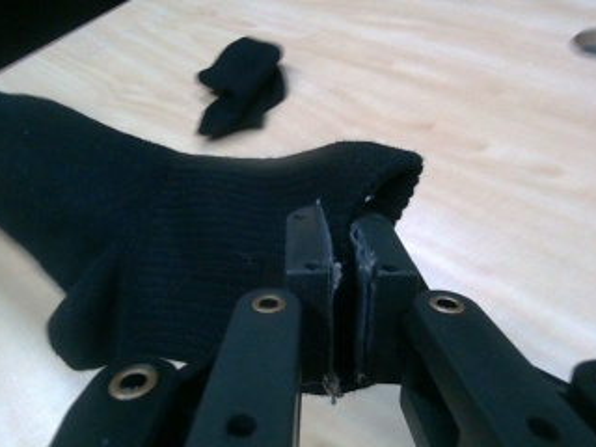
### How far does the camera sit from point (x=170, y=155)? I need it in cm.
~17.4 cm

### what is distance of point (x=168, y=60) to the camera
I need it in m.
~0.438 m

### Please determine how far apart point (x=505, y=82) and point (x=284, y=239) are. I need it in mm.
~298 mm

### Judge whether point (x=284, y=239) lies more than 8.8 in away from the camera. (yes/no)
no

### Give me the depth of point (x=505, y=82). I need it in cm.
~33.1 cm

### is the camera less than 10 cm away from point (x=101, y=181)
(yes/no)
no

